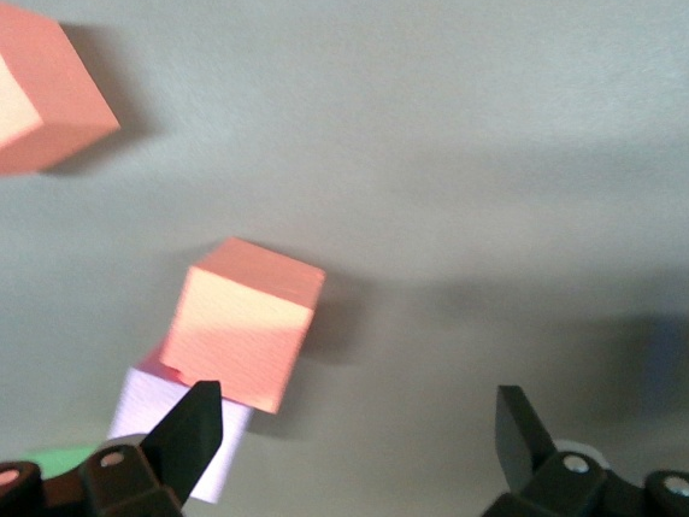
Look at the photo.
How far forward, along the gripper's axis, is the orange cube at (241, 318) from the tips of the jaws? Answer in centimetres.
5.8
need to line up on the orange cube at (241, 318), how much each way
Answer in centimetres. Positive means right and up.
-6.0, +1.6
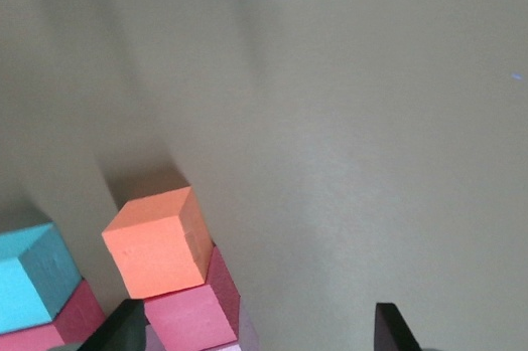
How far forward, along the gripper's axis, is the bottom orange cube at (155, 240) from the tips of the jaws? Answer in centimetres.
11.9
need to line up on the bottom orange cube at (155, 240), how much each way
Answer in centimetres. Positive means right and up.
-8.4, +0.4
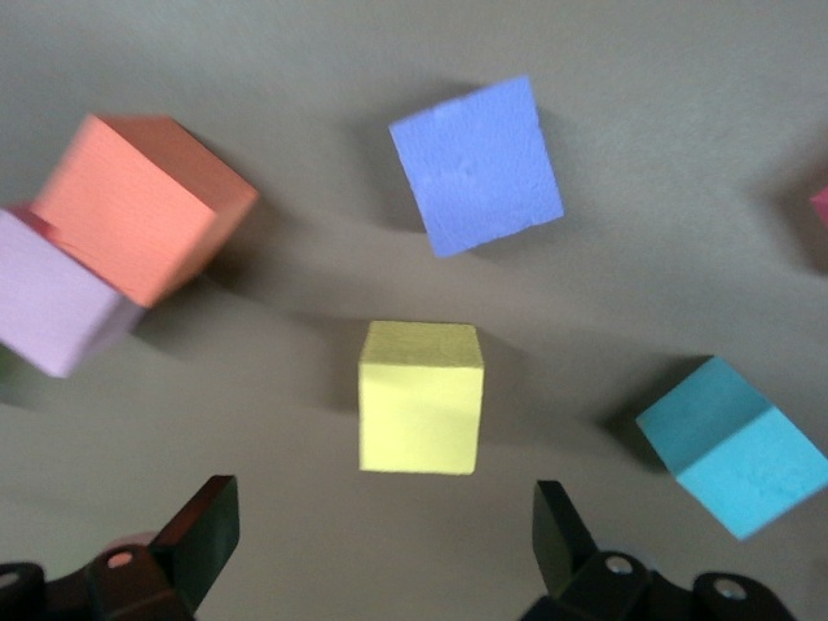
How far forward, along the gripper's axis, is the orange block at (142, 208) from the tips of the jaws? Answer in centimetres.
5.9
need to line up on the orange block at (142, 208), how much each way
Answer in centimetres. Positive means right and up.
-10.8, +10.3
